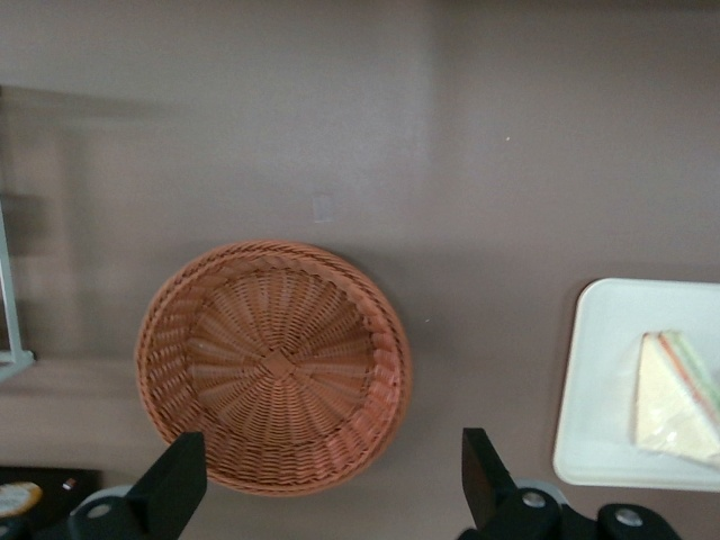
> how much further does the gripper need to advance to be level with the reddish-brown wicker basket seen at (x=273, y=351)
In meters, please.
0.338 m
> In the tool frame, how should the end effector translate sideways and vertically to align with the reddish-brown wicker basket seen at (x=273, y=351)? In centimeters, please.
9.1 cm left and 9.3 cm down
